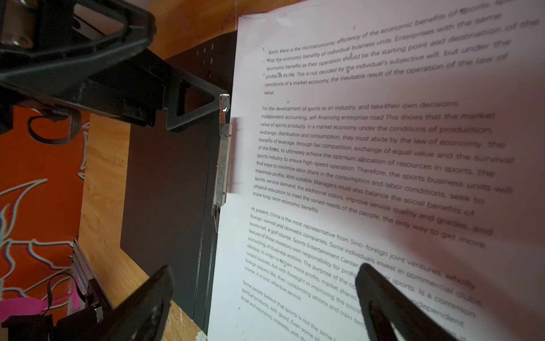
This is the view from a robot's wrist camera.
Give the depth of the files @ (368, 162) relative to the camera. Measure in millimetres.
Answer: 124 mm
depth from camera for the surface at (321, 155)
Measure in millimetres.
Answer: 142 mm
At what distance from the camera does the surface at (324, 165) appear? Measure in millimetres.
Answer: 141 mm
From this vantage point, how far off is the surface at (472, 14)? Measure in millimetres.
Answer: 99 mm
How far is the surface at (276, 27) from where the picture was taken? Measure in millimetres.
Answer: 167 mm
please estimate depth for the surface at (43, 39)
Measure in millimetres.
Answer: 102 mm
From this vantage point, how far off is the surface at (229, 47)? Measure in millimetres.
Answer: 205 mm
